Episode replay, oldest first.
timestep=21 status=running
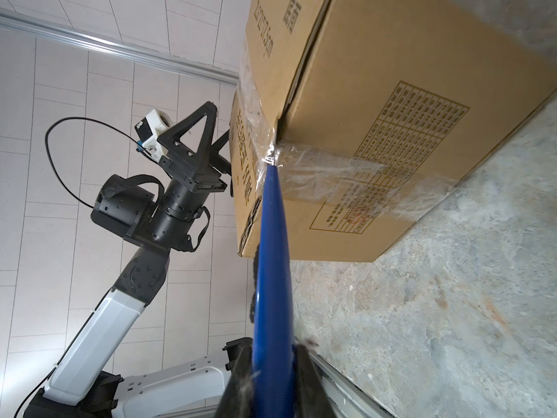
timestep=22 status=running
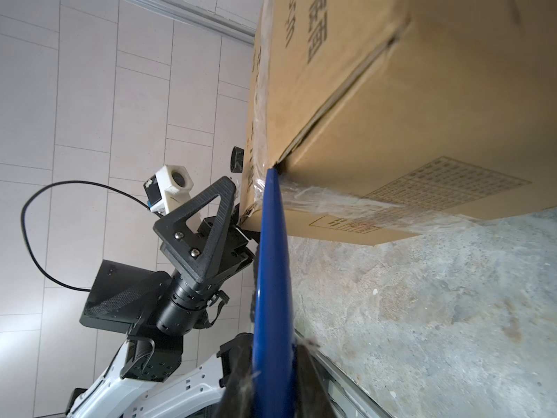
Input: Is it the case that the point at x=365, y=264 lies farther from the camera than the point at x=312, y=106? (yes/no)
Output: yes
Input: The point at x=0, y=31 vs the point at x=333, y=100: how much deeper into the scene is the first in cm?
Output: ~47.7 centimetres
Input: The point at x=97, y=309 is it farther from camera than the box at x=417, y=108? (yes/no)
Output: yes
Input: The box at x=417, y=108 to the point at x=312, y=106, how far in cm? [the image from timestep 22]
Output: ~2.9 centimetres
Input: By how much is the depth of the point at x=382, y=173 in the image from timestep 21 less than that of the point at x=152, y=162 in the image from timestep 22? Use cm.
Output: 45.5 centimetres
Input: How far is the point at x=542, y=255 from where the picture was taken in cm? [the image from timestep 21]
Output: ~17.6 centimetres
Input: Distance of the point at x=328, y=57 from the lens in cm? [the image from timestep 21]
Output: ~13.3 centimetres
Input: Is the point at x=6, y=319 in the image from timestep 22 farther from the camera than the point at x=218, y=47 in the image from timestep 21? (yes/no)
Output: no
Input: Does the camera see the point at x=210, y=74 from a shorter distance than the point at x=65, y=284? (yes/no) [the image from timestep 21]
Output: no
